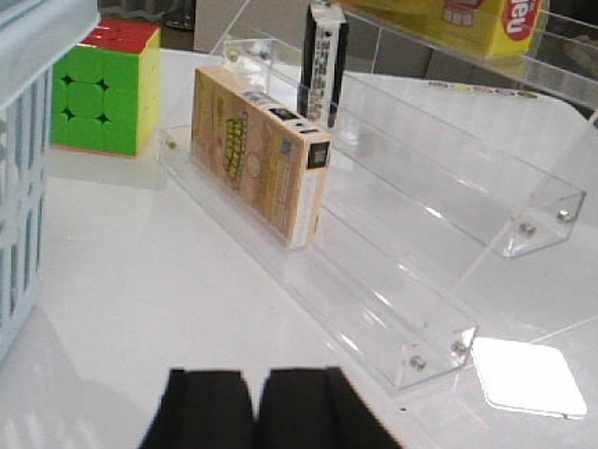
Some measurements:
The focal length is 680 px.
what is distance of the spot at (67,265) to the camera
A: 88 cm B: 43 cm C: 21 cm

B: 43 cm

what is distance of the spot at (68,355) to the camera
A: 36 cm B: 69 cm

A: 36 cm

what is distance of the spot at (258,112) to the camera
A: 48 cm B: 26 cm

A: 48 cm

